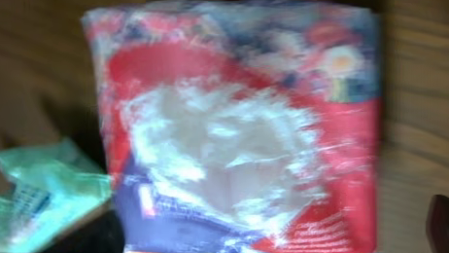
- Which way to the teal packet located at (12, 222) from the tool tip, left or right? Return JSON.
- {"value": "left"}
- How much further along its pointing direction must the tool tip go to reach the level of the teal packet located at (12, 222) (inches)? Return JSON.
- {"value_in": 3.4}
